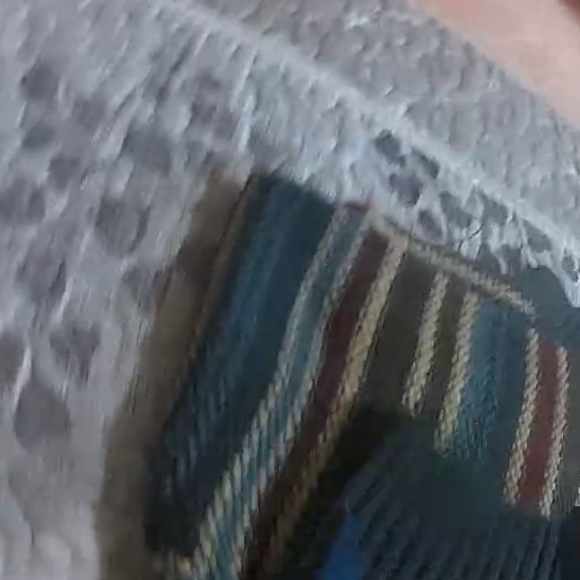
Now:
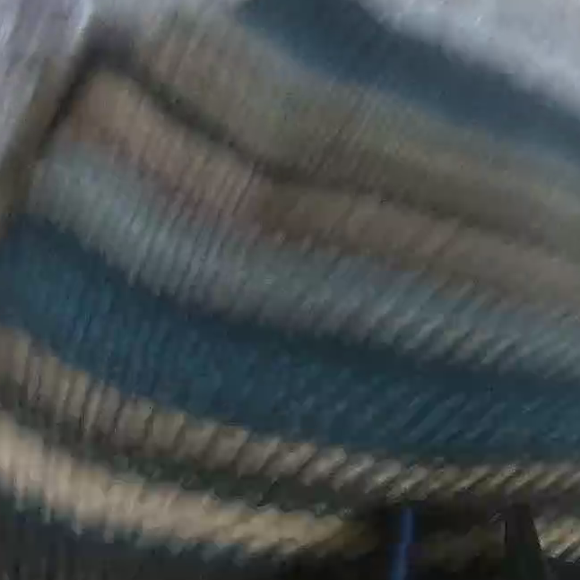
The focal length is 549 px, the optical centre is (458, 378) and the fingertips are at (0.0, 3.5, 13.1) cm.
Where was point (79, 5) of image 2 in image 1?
[242, 115]
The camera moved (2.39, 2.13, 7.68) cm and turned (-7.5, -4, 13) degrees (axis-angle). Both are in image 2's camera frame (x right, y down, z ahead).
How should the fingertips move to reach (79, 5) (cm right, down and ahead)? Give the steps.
Match in image 1: (242, 115)
Lens distortion: too large to triangulate
Depth ≈ 13.5 cm
Right of the camera ≈ -14.5 cm
Down from the camera ≈ -14.3 cm
Offset = (right, down, depth) - fingertips = (-14.5, -14.3, 13.5) - (0.0, 3.5, 13.1) = (-14.5, -17.8, 0.4) cm
Between the fingers? no
